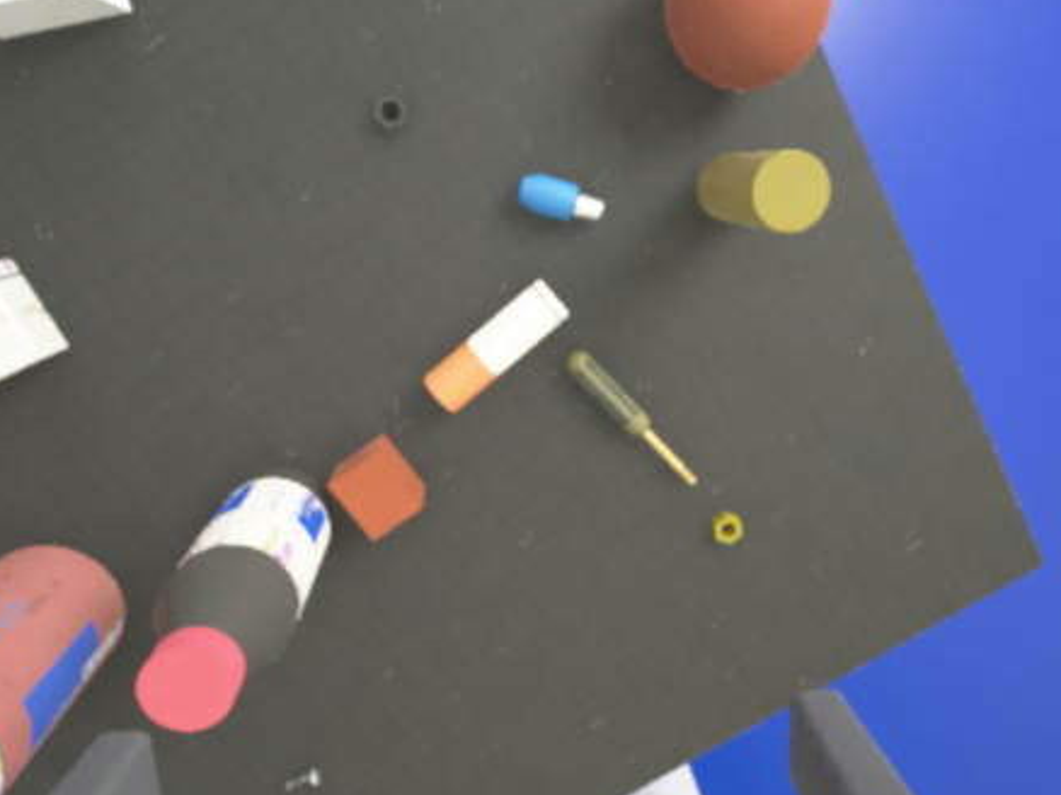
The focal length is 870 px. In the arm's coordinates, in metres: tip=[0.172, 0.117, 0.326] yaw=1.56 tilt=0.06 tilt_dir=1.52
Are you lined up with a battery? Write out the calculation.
Battery: pixel (495, 345)
Spot straight below the gripper: (474, 341)
Gap right in the image ≈ 0.009 m
Gap up in the image ≈ -0.002 m
Image right, in the arm's axes = (cos(yaw), sin(yaw)) = (cos(1.56), sin(1.56)) = (0.011, 1.000)
Image up, in the arm's axes = (-sin(yaw), cos(yaw)) = (-1.000, 0.011)
Move = gap right * image right + gap up * image up = 0.009 * (0.011, 1.000) + (-0.002) * (-1.000, 0.011) = (0.002, 0.009) m
Target = tip + move = (0.172, 0.117) + (0.002, 0.009) = (0.174, 0.126) m
Distance to move = sqrt(0.002^2 + 0.009^2) = 0.009 m
Lined up (within 0.02 m)? 0.009 < 0.02, so yes
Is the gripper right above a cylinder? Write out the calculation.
Cylinder: pixel (766, 190)
Spot straight below the gripper: (474, 341)
Gap right in the image ≈ 0.112 m
Gap up in the image ≈ 0.064 m
Image right, in the arm's axes = (cos(yaw), sin(yaw)) = (cos(1.56), sin(1.56)) = (0.011, 1.000)
Image up, in the arm's axes = (-sin(yaw), cos(yaw)) = (-1.000, 0.011)
Move = gap right * image right + gap up * image up = 0.112 * (0.011, 1.000) + 0.064 * (-1.000, 0.011) = (-0.063, 0.113) m
Target = tip + move = (0.172, 0.117) + (-0.063, 0.113) = (0.109, 0.230) m
Distance to move = sqrt((-0.063)^2 + 0.113^2) = 0.129 m
Lined up (within 0.02 m)? 0.129 >= 0.02, so no
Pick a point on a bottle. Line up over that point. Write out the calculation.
Bottle: pixel (236, 597)
Spot straight below the gripper: (474, 341)
Gap right in the image ≈ -0.087 m
Gap up in the image ≈ -0.068 m
Image right, in the arm's axes = (cos(yaw), sin(yaw)) = (cos(1.56), sin(1.56)) = (0.011, 1.000)
Image up, in the arm's axes = (-sin(yaw), cos(yaw)) = (-1.000, 0.011)
Move = gap right * image right + gap up * image up = -0.087 * (0.011, 1.000) + (-0.068) * (-1.000, 0.011) = (0.067, -0.088) m
Target = tip + move = (0.172, 0.117) + (0.067, -0.088) = (0.239, 0.029) m
Distance to move = sqrt(0.067^2 + (-0.088)^2) = 0.111 m
Lined up to begin with (within 0.02 m)? 0.111 >= 0.02, so no
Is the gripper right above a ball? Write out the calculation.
Ball: pixel (749, 1)
Spot straight below the gripper: (474, 341)
Gap right in the image ≈ 0.111 m
Gap up in the image ≈ 0.132 m
Image right, in the arm's axes = (cos(yaw), sin(yaw)) = (cos(1.56), sin(1.56)) = (0.011, 1.000)
Image up, in the arm's axes = (-sin(yaw), cos(yaw)) = (-1.000, 0.011)
Move = gap right * image right + gap up * image up = 0.111 * (0.011, 1.000) + 0.132 * (-1.000, 0.011) = (-0.131, 0.112) m
Target = tip + move = (0.172, 0.117) + (-0.131, 0.112) = (0.041, 0.229) m
Distance to move = sqrt((-0.131)^2 + 0.112^2) = 0.172 m
Lined up (within 0.02 m)? 0.172 >= 0.02, so no
